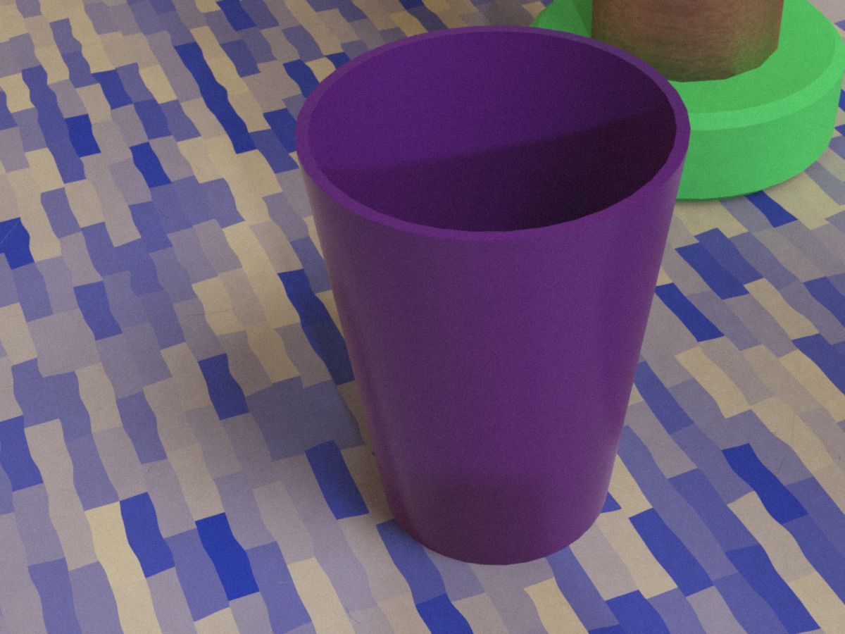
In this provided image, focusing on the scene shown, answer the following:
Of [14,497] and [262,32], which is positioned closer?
[14,497]

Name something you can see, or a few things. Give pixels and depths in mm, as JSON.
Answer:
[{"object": "cup", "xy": [493, 316], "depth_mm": 297}]

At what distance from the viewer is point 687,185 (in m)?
0.47

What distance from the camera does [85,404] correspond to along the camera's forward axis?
417 millimetres

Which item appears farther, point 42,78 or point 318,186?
point 42,78

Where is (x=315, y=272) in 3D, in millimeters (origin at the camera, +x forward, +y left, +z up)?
(460, 35, 14)

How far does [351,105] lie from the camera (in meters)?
0.34

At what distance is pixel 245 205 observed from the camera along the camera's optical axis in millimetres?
490

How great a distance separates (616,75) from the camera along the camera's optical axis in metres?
0.34

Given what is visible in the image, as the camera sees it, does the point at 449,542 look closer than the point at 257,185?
Yes

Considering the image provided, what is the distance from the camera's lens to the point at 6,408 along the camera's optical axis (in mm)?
417

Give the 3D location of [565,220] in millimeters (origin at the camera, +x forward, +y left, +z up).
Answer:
(366, -37, 25)

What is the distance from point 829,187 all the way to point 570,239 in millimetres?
229

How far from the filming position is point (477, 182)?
1.205ft

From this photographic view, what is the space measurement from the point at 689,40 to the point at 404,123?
5.89 inches

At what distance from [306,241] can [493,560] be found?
15.1 cm

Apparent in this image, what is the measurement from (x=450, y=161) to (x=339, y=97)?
0.04 m

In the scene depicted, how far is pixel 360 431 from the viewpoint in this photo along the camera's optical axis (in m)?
0.40
